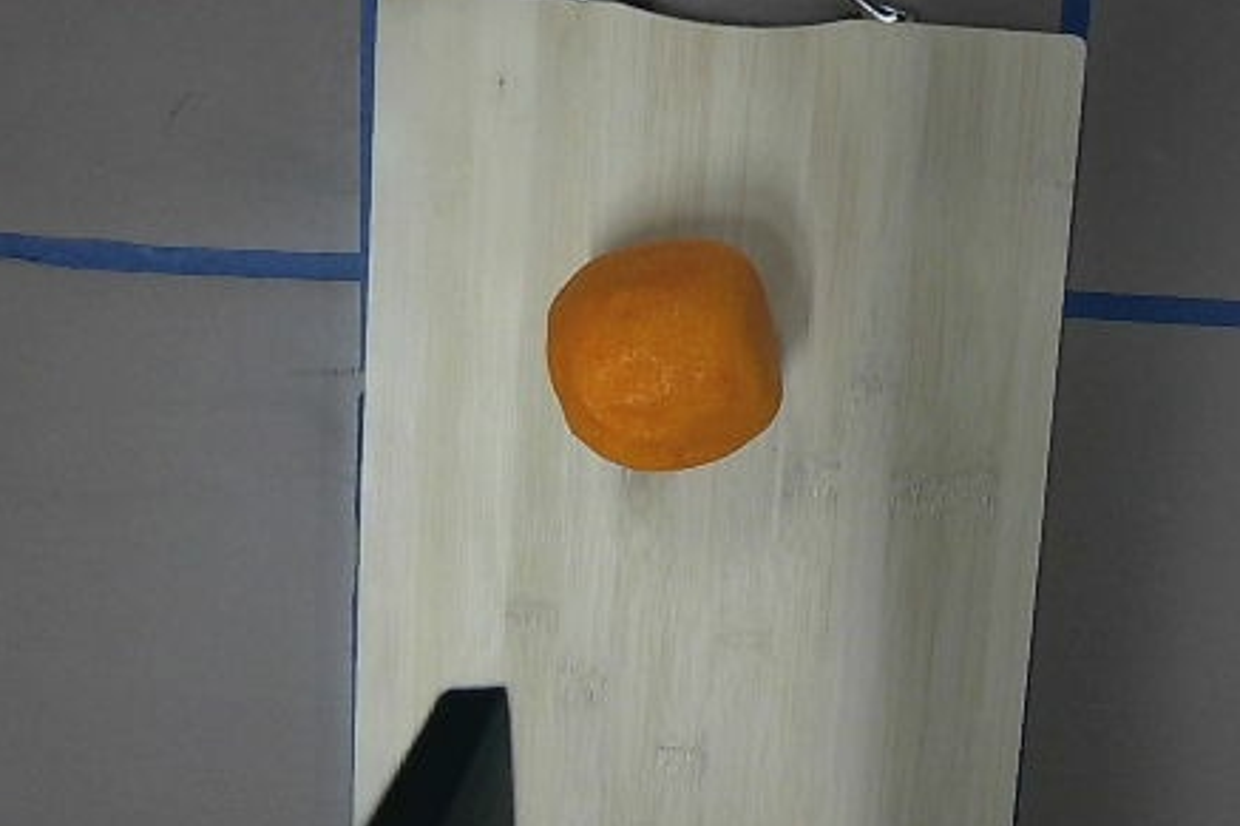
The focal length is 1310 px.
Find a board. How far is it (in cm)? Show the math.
Location: (878, 591)
Opposite edges: (364, 442), (1043, 492)
Apparent size = sqrt((1043 - 364)**2 + (492 - 442)**2) = 681 px
Actual size ~ 24.2 cm
Depth = focal length * actual size / apparent size = 1310 * 24.2 / 681 = 46.6 cm
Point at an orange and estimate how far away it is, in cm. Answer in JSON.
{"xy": [665, 359], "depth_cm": 39.8}
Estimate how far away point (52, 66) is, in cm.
45.6
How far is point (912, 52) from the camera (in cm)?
44.9
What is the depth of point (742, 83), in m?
0.450
